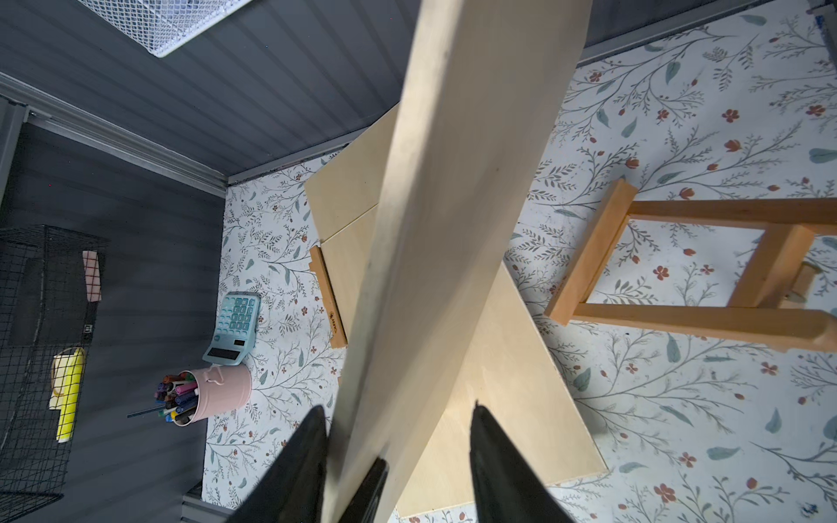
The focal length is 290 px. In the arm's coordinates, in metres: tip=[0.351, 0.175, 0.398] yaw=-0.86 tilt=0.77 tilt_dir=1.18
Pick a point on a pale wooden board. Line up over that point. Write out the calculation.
Pale wooden board: pixel (510, 376)
Where the gripper would land: (507, 349)
Gap right in the picture ≈ 0.002 m
Gap up in the picture ≈ -0.032 m
Picture right, in the arm's axes = (cos(yaw), sin(yaw)) = (cos(-0.86), sin(-0.86)) = (0.652, -0.758)
Picture up, in the arm's axes = (-sin(yaw), cos(yaw)) = (0.758, 0.652)
Move = gap right · picture right + gap up · picture up = 0.002 · (0.652, -0.758) + (-0.032) · (0.758, 0.652) = (-0.023, -0.022) m
New position = tip + move = (0.351, 0.175) + (-0.023, -0.022) = (0.328, 0.153) m
Distance to move = √((-0.023)² + (-0.022)²) = 0.032 m
Lined up to begin with (within 0.02 m)? 0.032 ≥ 0.02, so no
